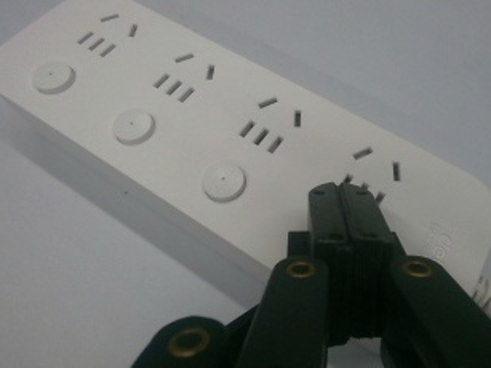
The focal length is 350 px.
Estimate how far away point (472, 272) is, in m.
0.11
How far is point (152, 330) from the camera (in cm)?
12.8
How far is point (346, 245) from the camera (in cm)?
7.4
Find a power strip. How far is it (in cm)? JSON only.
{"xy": [213, 136], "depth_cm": 12.6}
